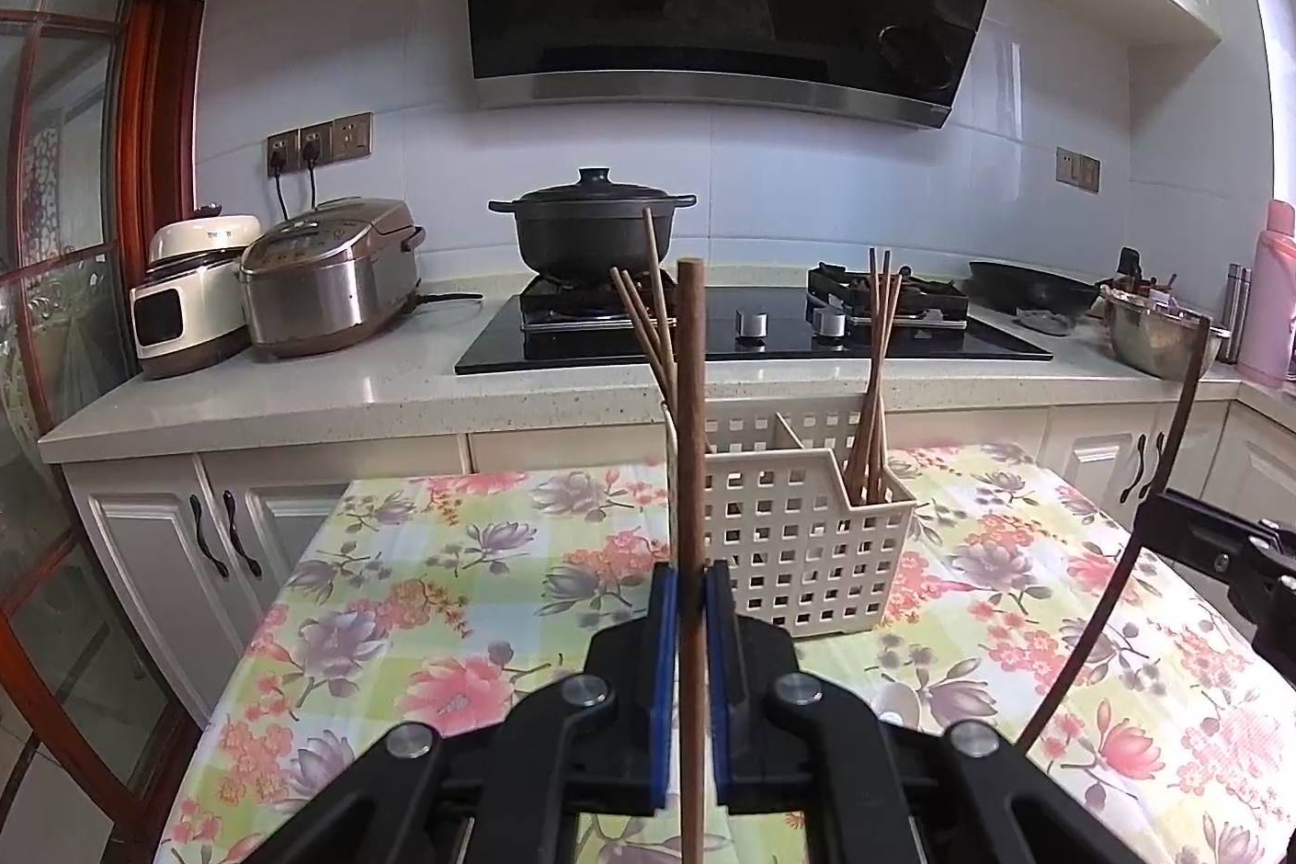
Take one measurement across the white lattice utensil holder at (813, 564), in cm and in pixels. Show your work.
Physical span: about 15.8 cm
Edge pixels: (806, 399), (813, 635)
Span in the image = sqrt((813 - 806)^2 + (635 - 399)^2) = 236 px
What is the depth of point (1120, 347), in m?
0.725
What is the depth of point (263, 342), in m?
0.653
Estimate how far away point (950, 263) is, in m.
1.169
